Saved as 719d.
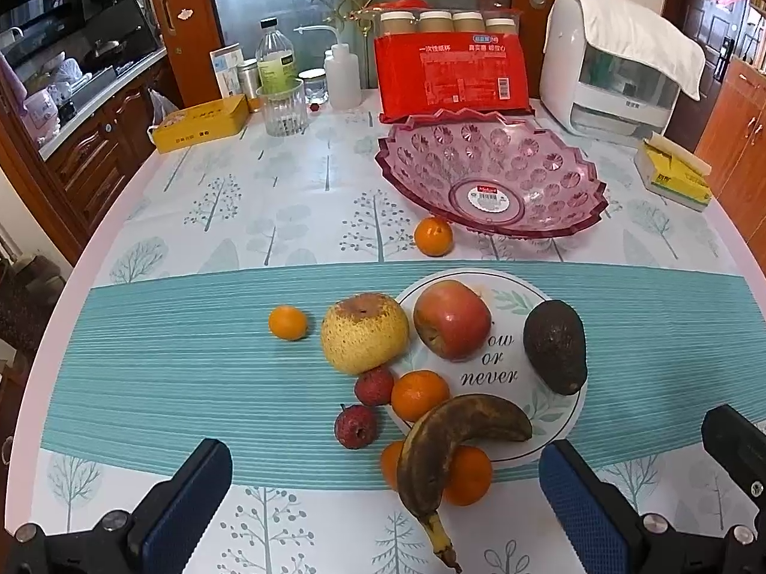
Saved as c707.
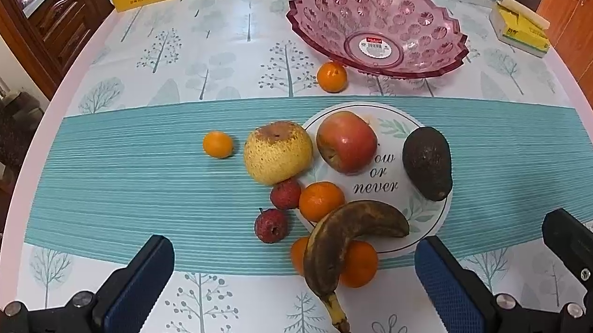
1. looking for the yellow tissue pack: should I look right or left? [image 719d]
right
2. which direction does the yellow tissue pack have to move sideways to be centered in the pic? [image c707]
left
